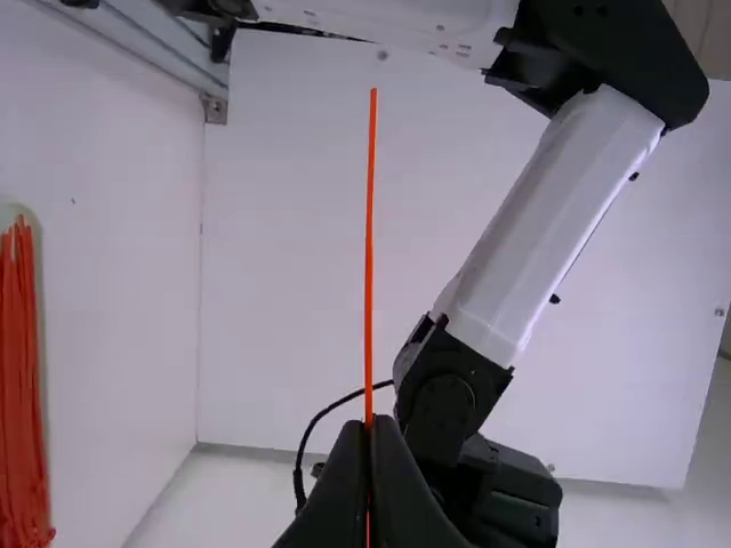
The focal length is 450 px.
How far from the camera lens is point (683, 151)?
0.775 meters

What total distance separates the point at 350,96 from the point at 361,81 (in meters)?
0.031

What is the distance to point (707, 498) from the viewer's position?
91.1 cm

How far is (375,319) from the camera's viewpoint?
2.754 ft

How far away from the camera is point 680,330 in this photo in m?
0.837

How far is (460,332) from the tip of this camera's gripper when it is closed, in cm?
18.1

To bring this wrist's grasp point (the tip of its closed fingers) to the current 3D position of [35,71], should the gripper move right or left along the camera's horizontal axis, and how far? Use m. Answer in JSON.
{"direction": "left", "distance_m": 0.287}

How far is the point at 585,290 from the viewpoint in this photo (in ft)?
2.707

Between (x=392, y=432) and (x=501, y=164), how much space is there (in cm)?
77.0

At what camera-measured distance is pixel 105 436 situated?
1.829 ft

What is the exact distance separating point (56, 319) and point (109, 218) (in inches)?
5.19

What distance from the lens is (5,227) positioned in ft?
1.198

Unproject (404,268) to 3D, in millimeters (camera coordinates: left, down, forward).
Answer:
(-69, -19, 819)

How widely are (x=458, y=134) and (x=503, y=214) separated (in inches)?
20.83

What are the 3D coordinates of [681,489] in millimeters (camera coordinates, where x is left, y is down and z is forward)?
(-653, 436, 921)

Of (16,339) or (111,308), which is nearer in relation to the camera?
(16,339)

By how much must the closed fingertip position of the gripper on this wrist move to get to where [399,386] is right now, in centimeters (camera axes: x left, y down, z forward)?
(-1.9, 3.1, 18.2)

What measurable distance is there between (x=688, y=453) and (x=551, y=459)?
27.1 centimetres

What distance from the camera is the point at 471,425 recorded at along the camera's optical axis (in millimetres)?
268

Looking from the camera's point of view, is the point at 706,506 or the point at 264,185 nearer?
the point at 264,185

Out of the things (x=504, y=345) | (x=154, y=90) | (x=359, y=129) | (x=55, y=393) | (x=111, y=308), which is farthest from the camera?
(x=359, y=129)

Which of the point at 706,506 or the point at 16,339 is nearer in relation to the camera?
the point at 16,339

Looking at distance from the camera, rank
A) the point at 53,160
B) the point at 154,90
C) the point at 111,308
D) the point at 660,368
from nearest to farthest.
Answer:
the point at 53,160
the point at 111,308
the point at 154,90
the point at 660,368

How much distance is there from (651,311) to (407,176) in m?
0.522

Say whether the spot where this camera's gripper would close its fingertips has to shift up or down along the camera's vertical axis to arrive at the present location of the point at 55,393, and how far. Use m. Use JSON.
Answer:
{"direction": "down", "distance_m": 0.082}

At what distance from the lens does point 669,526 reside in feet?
2.696

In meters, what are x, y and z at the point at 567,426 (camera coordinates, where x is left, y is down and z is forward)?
(-0.395, 0.291, 0.878)
